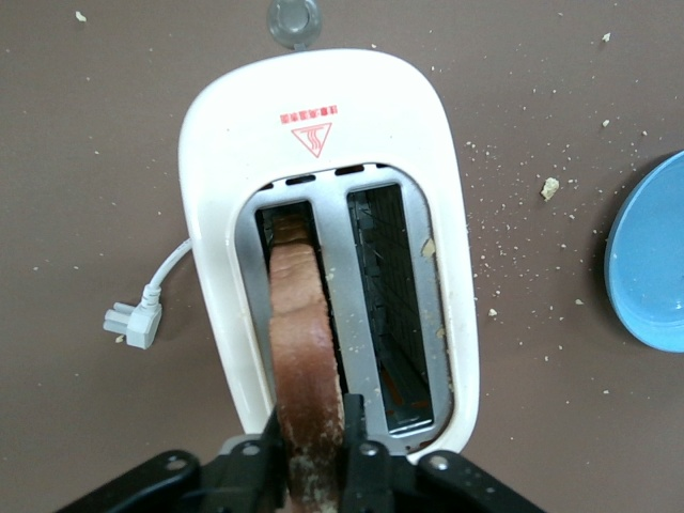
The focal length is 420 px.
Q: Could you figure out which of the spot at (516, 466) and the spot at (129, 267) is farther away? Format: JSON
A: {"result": "spot at (516, 466)"}
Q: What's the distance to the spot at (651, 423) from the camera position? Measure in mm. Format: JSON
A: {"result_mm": 441}
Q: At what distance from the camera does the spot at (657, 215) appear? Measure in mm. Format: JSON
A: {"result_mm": 380}
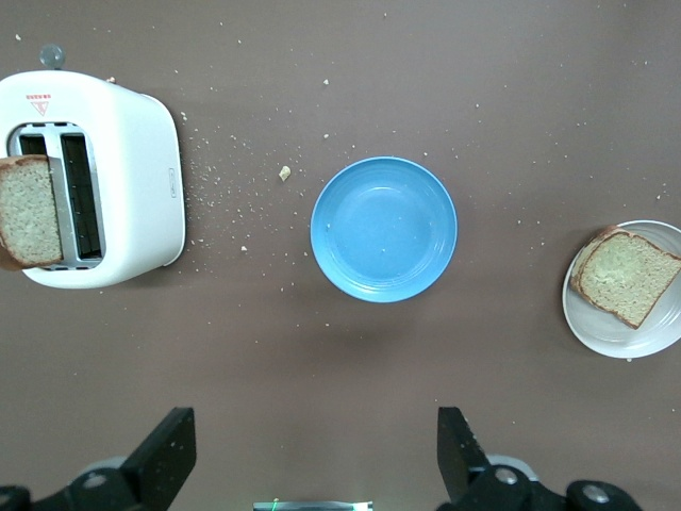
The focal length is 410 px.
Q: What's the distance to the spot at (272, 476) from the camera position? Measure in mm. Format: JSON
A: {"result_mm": 660}
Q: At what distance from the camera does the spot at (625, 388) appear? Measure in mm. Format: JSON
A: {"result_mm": 617}
